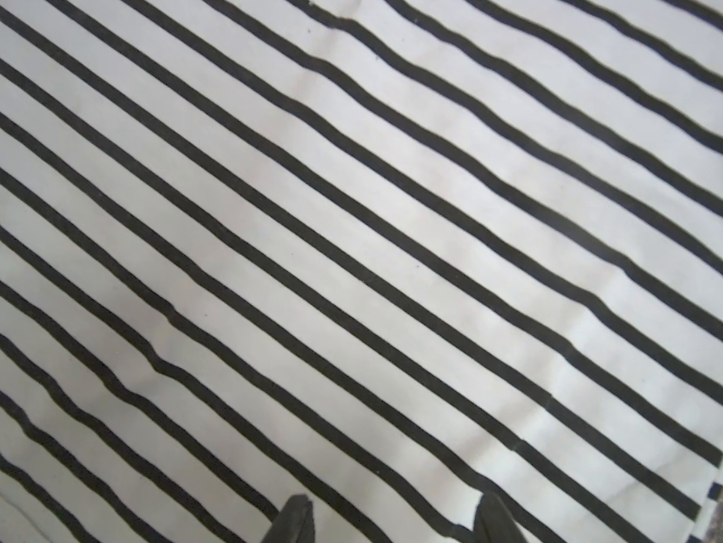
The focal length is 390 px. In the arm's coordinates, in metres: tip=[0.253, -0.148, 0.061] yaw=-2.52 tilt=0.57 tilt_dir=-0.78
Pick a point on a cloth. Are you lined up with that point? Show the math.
Cloth: at (388, 228)
Going straight down, the gripper lands at: (408, 448)
Error right in the image ≈ -0.007 m
Error up in the image ≈ 0.079 m
Image right, in the arm's axes = (cos(yaw), sin(yaw)) = (cos(-2.52), sin(-2.52)) = (-0.813, -0.582)
Image up, in the arm's axes = (-sin(yaw), cos(yaw)) = (0.582, -0.813)
Move = error right × image right + error up × image up = -0.007 × (-0.813, -0.582) + 0.079 × (0.582, -0.813) = (0.052, -0.060) m
New position = tip + move = (0.253, -0.148) + (0.052, -0.060) = (0.305, -0.208) m
Distance to move = √(0.052² + (-0.060)²) = 0.079 m
Lined up (within 0.02 m)? 0.079 ≥ 0.02, so no
